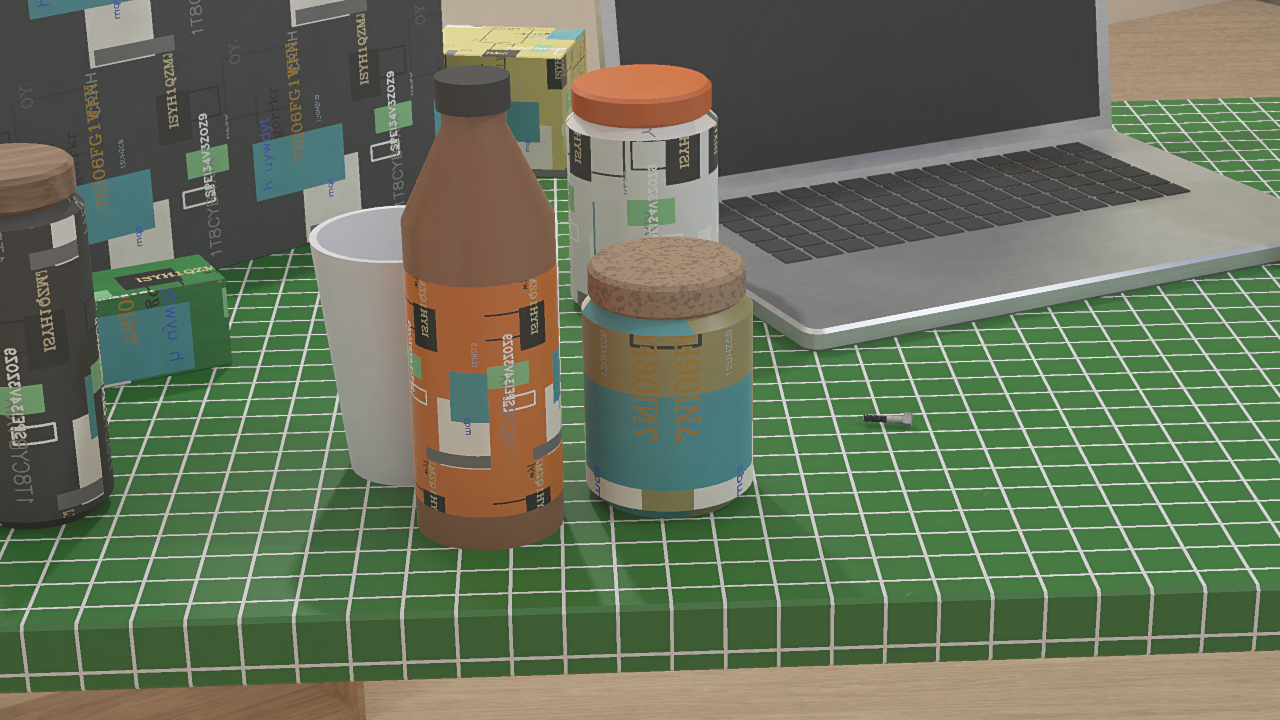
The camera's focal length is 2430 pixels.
Q1. Which is farther out, the laptop near (933, 161) or the bottle near (482, 327)?
A1. the laptop

Q2. Are the camera and the jar near (639, 160) separated by more than 2 m? Yes or no?
A2. no

Q3. Give me the direct distance from the laptop near (933, 161) to the spot at pixel (210, 268).
A3. 0.47 m

Q4. How do the spot at pixel (55, 632) and the spot at pixel (145, 111) compare, which is closer to the camera?
A4. the spot at pixel (55, 632)

Q5. From where this photo was taken, how far away is the spot at pixel (1232, 163)?
A5. 1.48 m

Q6. What's the distance between the bottle near (482, 327) and the spot at pixel (55, 632)?
A6. 0.20 m

Q7. What's the z-distance of the spot at pixel (210, 268) from the camera?
A7. 1.19 m

